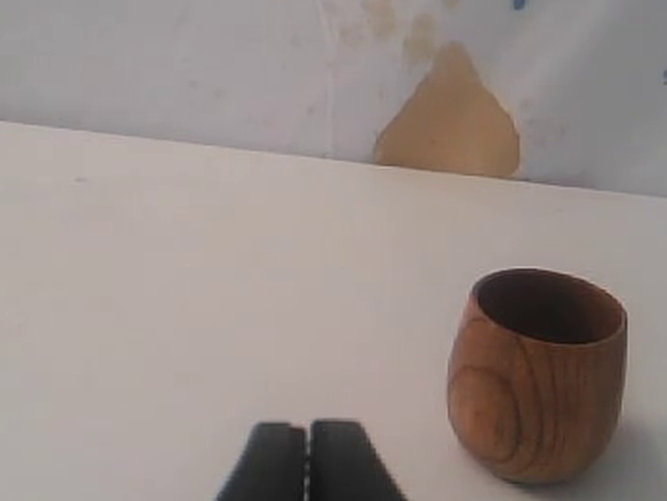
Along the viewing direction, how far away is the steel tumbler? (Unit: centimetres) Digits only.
no steel tumbler visible
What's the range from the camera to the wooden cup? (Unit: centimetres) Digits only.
31.1
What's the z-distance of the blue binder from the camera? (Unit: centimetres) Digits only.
no blue binder visible
